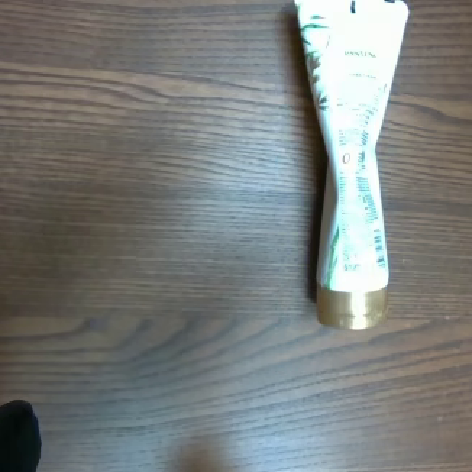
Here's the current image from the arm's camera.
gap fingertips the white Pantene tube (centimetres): 25.9
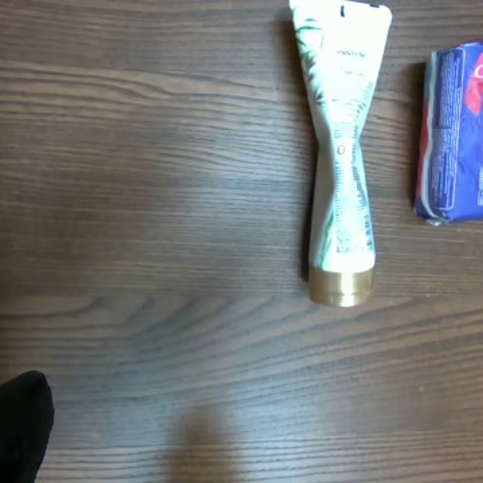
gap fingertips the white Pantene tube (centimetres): 26.4
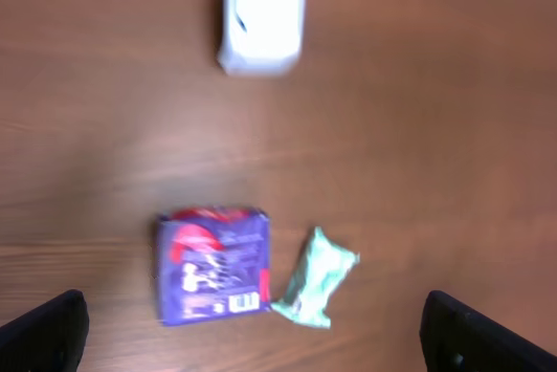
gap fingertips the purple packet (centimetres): 28.1
